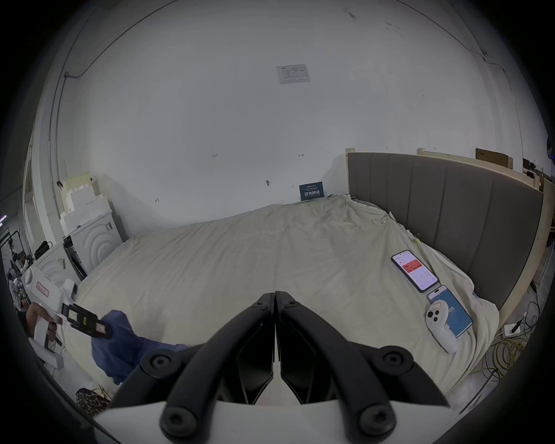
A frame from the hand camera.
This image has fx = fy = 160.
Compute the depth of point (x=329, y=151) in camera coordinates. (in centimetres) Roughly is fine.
~108 cm

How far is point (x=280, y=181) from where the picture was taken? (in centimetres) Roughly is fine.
~116 cm

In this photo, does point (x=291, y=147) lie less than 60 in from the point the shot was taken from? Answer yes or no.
yes

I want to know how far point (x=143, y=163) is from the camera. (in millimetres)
~1036 mm

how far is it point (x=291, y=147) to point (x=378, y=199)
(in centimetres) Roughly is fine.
~68 cm

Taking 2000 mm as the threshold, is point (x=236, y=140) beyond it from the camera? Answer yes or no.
no

